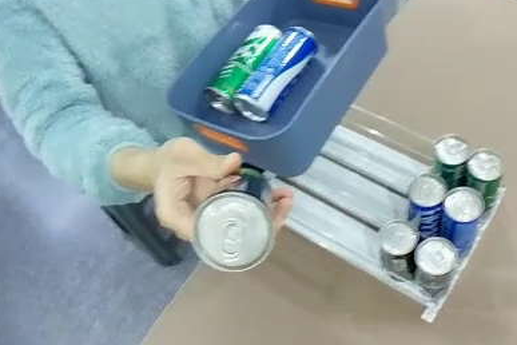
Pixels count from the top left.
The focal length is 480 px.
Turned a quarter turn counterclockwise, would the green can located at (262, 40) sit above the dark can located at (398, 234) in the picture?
No
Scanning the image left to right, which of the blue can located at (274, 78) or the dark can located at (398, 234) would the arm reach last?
The dark can
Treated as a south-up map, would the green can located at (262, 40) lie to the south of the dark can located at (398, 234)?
Yes
